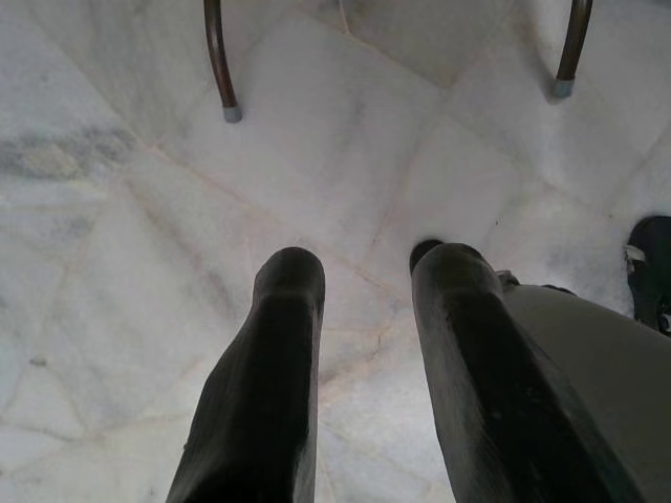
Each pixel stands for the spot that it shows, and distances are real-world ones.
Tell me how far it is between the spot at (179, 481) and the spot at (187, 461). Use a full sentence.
The segment joining the spot at (179, 481) and the spot at (187, 461) has a length of 0.3cm.
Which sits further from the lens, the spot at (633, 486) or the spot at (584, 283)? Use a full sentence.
Between the spot at (584, 283) and the spot at (633, 486), the object deeper in the scene is the spot at (584, 283).
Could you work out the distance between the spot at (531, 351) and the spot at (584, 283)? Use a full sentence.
The estimated distance from the spot at (584, 283) to the spot at (531, 351) is 50.6cm.
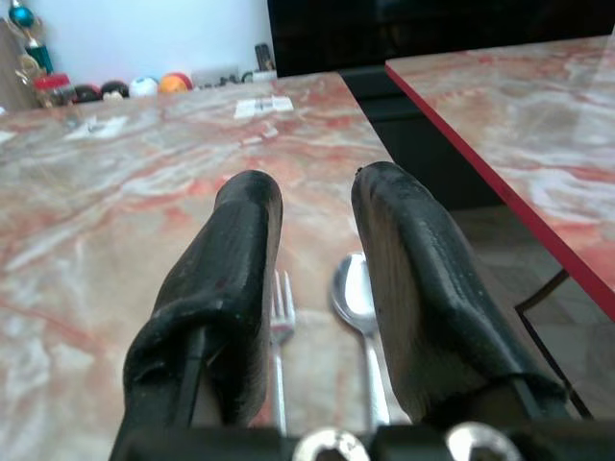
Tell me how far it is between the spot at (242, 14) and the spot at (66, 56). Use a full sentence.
The segment joining the spot at (242, 14) and the spot at (66, 56) has a length of 46.0cm.
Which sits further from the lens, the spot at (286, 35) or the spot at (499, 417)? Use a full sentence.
Between the spot at (499, 417) and the spot at (286, 35), the object deeper in the scene is the spot at (286, 35).
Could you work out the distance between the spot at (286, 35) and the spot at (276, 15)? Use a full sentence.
The estimated distance from the spot at (276, 15) to the spot at (286, 35) is 4.6cm.
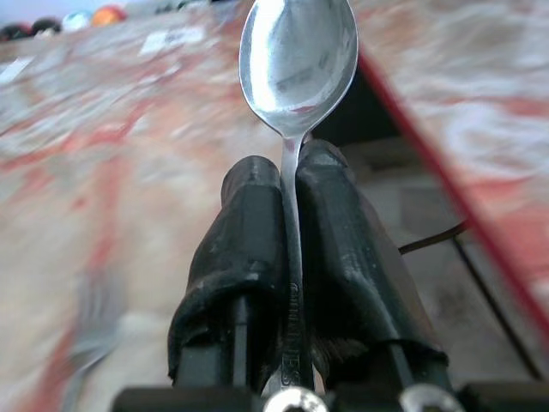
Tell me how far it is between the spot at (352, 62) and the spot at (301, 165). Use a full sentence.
The segment joining the spot at (352, 62) and the spot at (301, 165) has a length of 4.9cm.
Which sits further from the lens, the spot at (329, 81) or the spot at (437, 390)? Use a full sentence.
Between the spot at (437, 390) and the spot at (329, 81), the object deeper in the scene is the spot at (329, 81).
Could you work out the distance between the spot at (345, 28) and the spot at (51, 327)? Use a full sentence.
The estimated distance from the spot at (51, 327) to the spot at (345, 28) is 21.2cm.
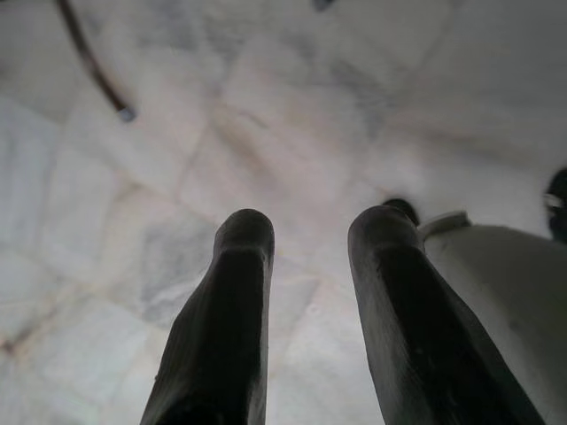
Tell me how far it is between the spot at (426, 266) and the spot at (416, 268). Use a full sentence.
The segment joining the spot at (426, 266) and the spot at (416, 268) has a length of 0.3cm.
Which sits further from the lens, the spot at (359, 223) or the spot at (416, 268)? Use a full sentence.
Between the spot at (416, 268) and the spot at (359, 223), the object deeper in the scene is the spot at (359, 223).
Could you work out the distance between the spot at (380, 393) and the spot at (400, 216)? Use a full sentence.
The estimated distance from the spot at (400, 216) to the spot at (380, 393) is 4.1cm.
